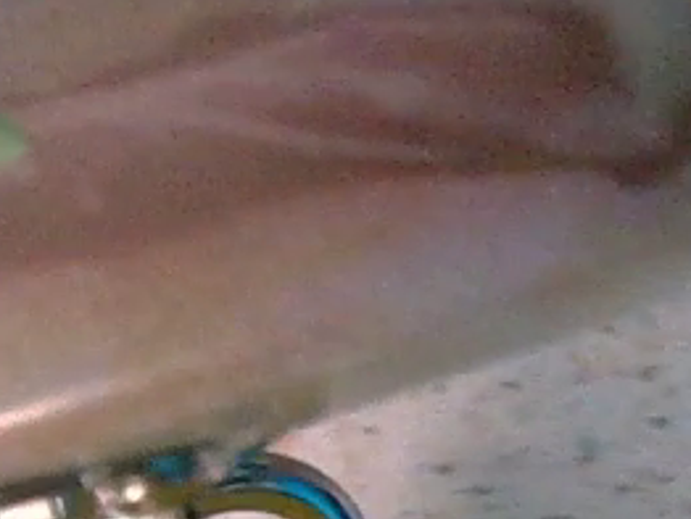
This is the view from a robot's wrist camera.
Query: How far does the camera sit from the point at (557, 401)?
Result: roughly 12.0 cm
Query: I want to know how far the point at (418, 483) is from the camera.
Result: roughly 12.0 cm
Query: Which of the point at (83, 478) or the point at (412, 438) is the shorter distance from the camera?
Result: the point at (83, 478)
Query: What's the camera's distance to the point at (454, 428)?
Result: roughly 12.0 cm
Query: is the camera less than 6 cm away from the point at (441, 509)
Result: no
Query: Camera-to-point at (668, 356) range?
Result: roughly 11.9 cm
